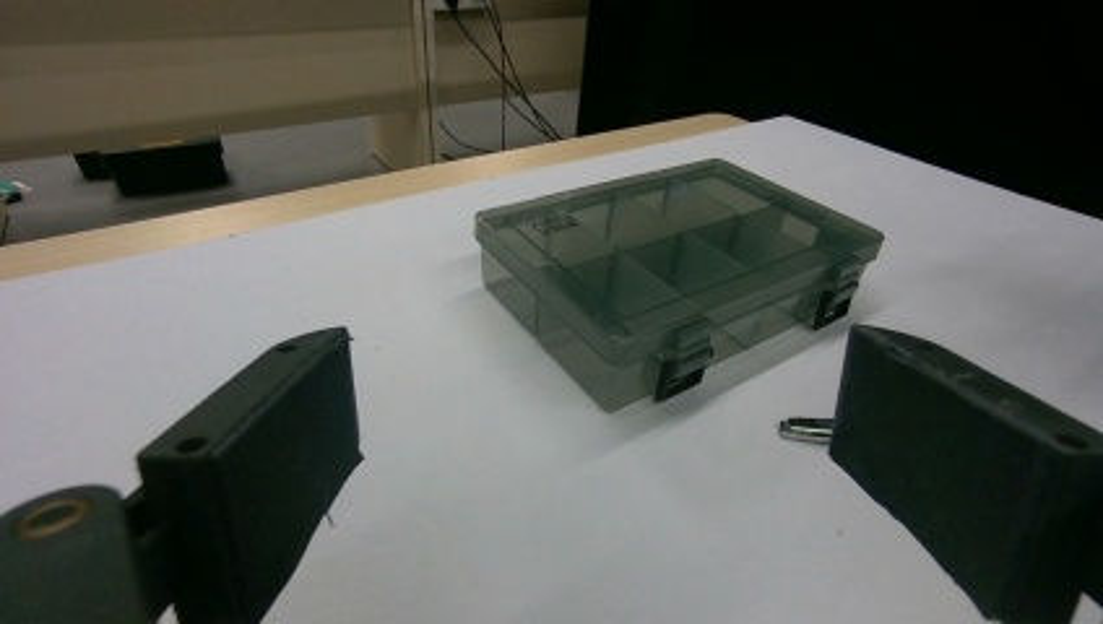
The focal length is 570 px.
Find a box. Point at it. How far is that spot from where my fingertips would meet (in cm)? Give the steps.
Where the fingertips would meet: at (602, 345), depth ≈ 11.2 cm
Box: at (677, 266), depth ≈ 32.1 cm
Ahead = object depth - fingertip depth = 32.1 - 11.2 = 20.9 cm
Right of the fingertips ≈ 6.3 cm
Down from the fingertips ≈ -3.2 cm
Straight-line distance = √(ahead² + right² + down²) = √(20.9² + 6.3² + (-3.2)²) = 22.1 cm
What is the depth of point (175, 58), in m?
1.312
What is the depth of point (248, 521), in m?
0.065
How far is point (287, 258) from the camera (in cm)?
35.3
